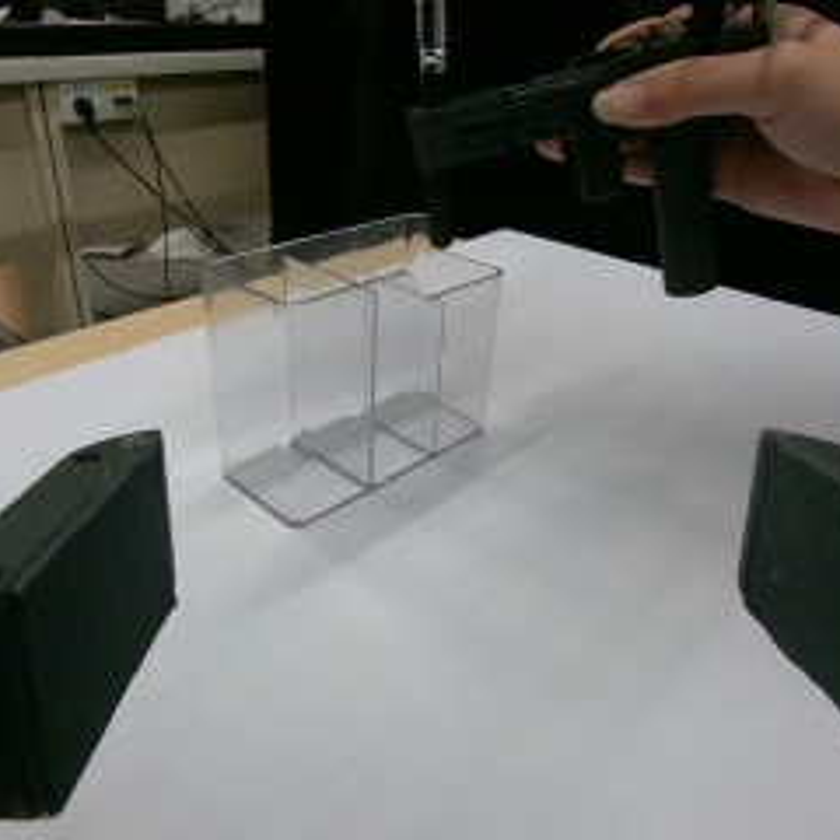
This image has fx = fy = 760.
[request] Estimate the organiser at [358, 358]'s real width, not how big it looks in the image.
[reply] 13 centimetres
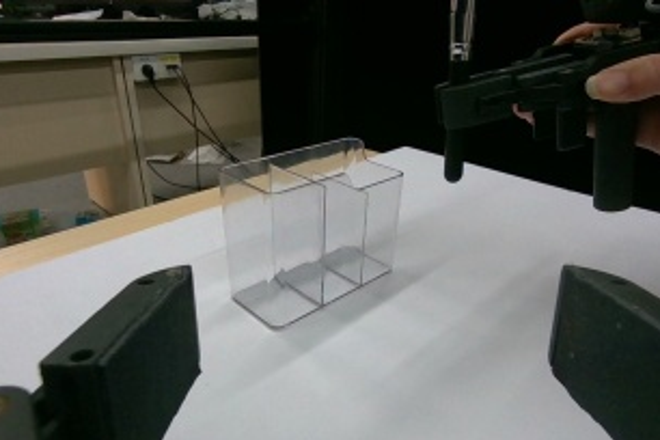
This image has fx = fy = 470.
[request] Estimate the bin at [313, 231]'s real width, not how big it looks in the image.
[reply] 13 centimetres
